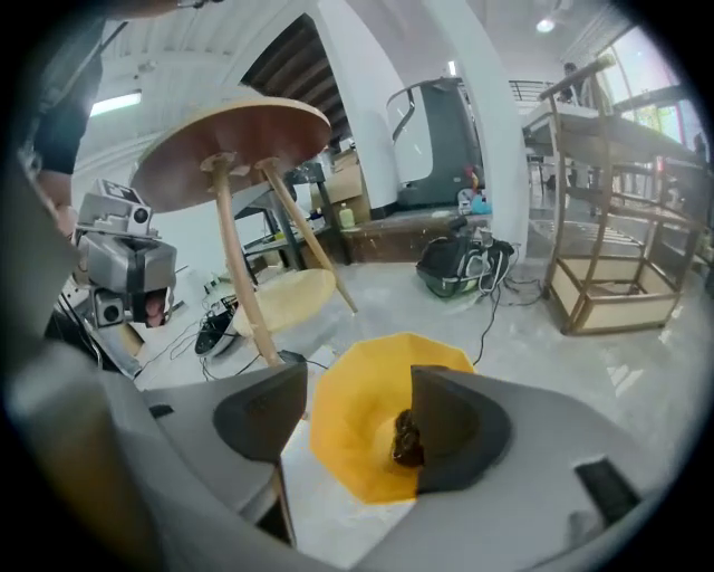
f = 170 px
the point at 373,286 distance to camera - 40.4 in
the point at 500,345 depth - 18.0 in
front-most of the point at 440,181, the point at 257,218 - The point at 440,181
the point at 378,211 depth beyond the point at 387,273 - 7.0 in
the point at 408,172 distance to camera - 48.2 in
